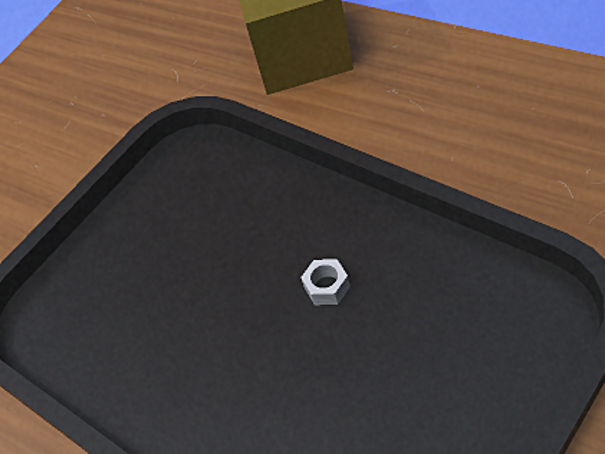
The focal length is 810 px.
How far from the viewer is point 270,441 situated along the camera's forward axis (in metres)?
0.287

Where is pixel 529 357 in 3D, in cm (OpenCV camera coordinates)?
(8.1, 4.7, 28.9)

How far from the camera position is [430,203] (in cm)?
33.1

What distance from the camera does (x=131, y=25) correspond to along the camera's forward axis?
1.492 ft

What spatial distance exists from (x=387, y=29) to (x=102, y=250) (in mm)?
180

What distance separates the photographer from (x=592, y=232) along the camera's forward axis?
12.56 inches

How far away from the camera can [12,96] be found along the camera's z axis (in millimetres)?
437

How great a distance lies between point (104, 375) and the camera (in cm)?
31.7

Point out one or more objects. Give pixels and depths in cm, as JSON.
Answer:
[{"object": "tray", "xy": [292, 390], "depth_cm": 29.8}, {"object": "nut", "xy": [321, 272], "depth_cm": 32.2}, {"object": "cube", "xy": [293, 17], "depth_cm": 36.9}]

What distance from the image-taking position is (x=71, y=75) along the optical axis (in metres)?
0.438

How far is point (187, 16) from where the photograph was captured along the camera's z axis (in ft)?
1.475

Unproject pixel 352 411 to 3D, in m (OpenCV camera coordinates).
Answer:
(0.018, 0.067, 0.288)

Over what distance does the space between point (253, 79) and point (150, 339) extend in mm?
152
